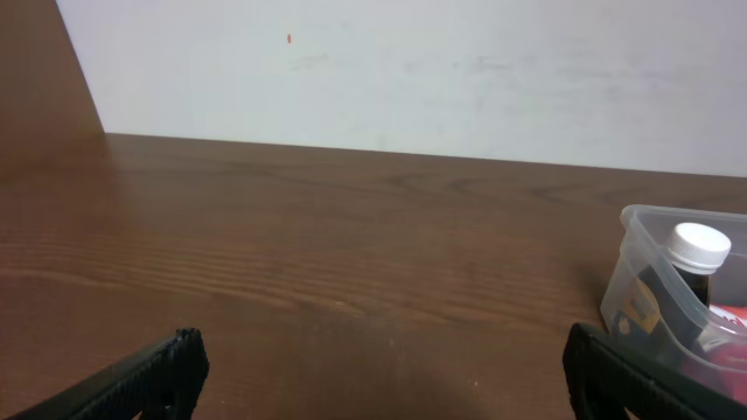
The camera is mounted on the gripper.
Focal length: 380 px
(1) fingertips—the container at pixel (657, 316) distance?
Solution: 9.6 in
(2) Is the white cap located at the right of the gripper, in this picture? Yes or no?
Solution: yes
(3) How deep is the white cap relative to the fingertips, in the gripper's pointing direction?
Solution: 5.1 in
